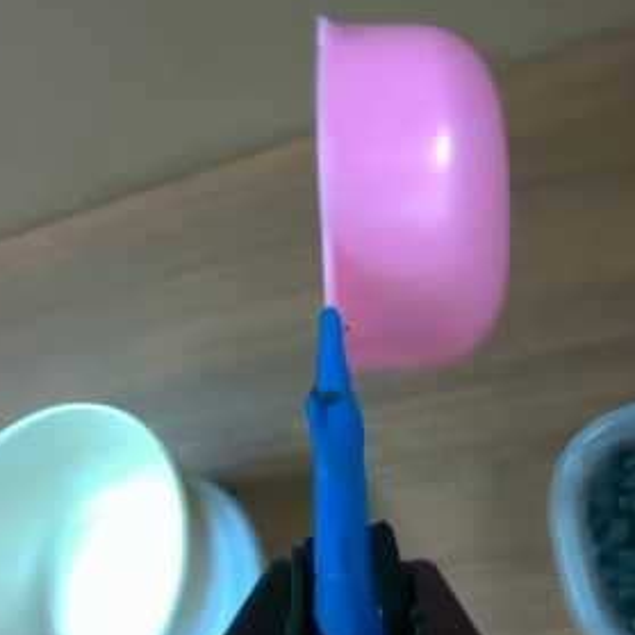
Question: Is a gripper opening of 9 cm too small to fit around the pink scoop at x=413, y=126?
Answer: Nope

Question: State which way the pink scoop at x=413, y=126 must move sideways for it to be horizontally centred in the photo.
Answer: Left

